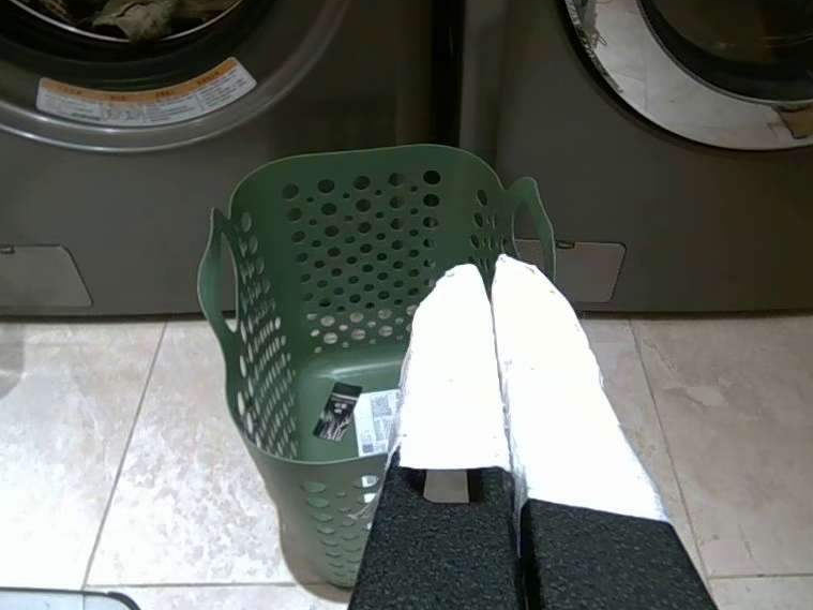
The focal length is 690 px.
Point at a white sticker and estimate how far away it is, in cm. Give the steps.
Pixel: (183, 102)
Opposite edges: (39, 108), (255, 84)
Apparent size = √((255 − 39)² + (108 − 84)²) = 217 px
Real size ≈ 23.4 cm
Depth = focal length × real size ÷ apparent size = 690 × 23.4 ÷ 217 = 74.4 cm
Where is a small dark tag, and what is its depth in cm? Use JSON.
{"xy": [335, 418], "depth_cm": 88.3}
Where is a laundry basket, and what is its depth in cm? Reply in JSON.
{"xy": [349, 225], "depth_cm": 80.7}
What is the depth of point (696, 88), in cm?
72.0
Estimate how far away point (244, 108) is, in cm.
75.1
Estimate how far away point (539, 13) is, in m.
0.688
